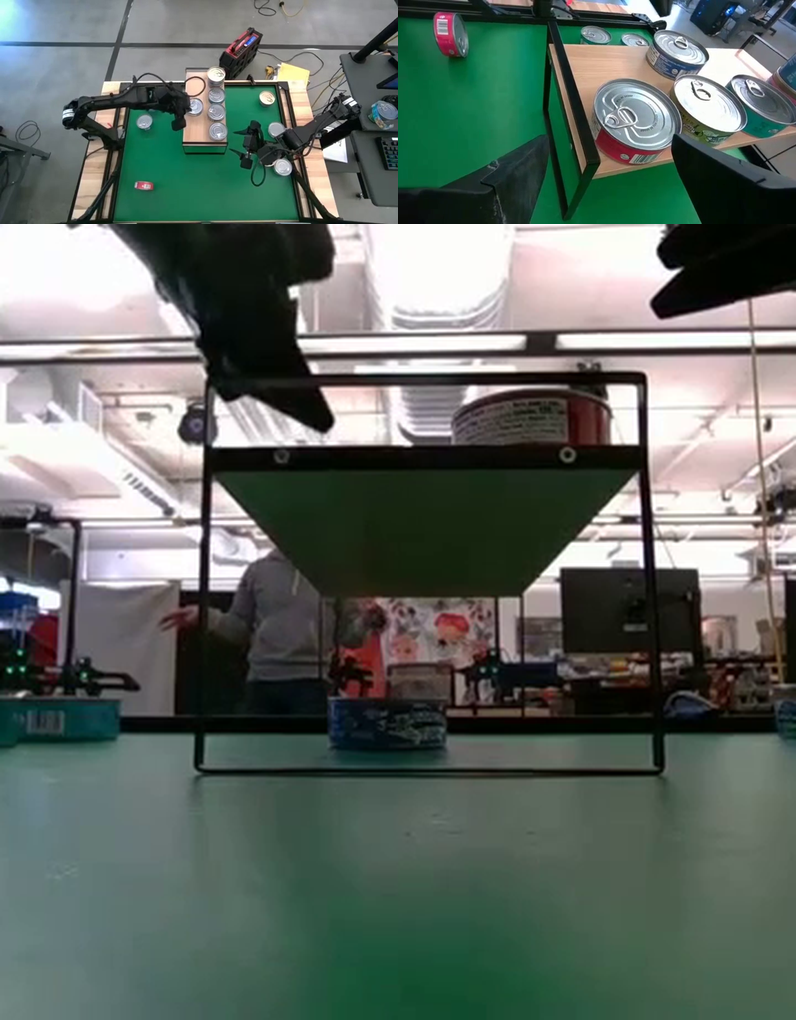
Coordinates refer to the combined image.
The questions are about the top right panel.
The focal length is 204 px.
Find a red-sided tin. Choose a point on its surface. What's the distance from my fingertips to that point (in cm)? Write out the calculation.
Where the fingertips would meet: pixel (615, 145), depth ~ 10.9 cm
Red-sided tin: pixel (635, 121), depth ~ 18.1 cm
Ahead = object depth - fingertip depth = 18.1 - 10.9 = 7.2 cm
Right of the fingertips ~ 2.5 cm
Down from the fingertips ~ -0.9 cm
Straight-line distance = sqrt(ahead**2 + right**2 + down**2) = sqrt(7.2**2 + 2.5**2 + (-0.9)**2) = 7.7 cm
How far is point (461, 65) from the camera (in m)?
0.418
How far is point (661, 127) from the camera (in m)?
0.183
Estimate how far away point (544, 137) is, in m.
0.102
